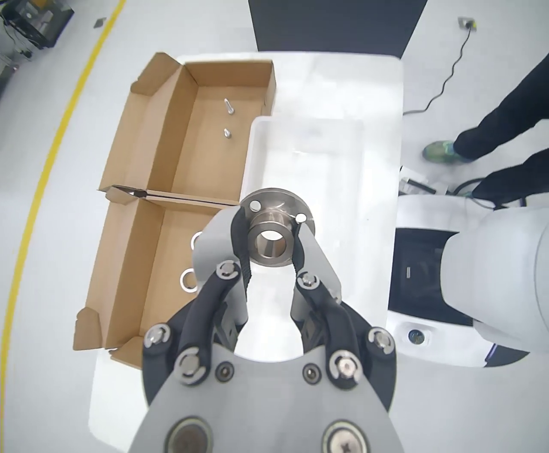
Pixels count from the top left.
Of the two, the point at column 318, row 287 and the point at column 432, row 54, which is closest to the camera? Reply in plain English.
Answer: From the camera's viewpoint, the closer of the point at column 318, row 287 and the point at column 432, row 54 is the point at column 318, row 287.
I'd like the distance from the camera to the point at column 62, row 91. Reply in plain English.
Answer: The point at column 62, row 91 appears at a camera distance of 154.3 centimetres.
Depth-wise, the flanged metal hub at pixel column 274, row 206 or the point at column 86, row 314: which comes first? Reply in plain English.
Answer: Comparing the flanged metal hub at pixel column 274, row 206 with the point at column 86, row 314, the nearer to the camera is the flanged metal hub at pixel column 274, row 206.
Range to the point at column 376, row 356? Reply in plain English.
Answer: Seen from the camera, the point at column 376, row 356 lies at a depth of 6.8 centimetres.
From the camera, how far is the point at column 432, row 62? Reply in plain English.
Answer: The camera is separated from the point at column 432, row 62 by 115.3 centimetres.
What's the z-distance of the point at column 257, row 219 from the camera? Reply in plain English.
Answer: The camera sees the point at column 257, row 219 at a depth of 12.2 centimetres.
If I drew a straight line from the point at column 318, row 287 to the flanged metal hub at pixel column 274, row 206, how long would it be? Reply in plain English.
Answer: A straight line from the point at column 318, row 287 to the flanged metal hub at pixel column 274, row 206 would be 5.6 centimetres long.
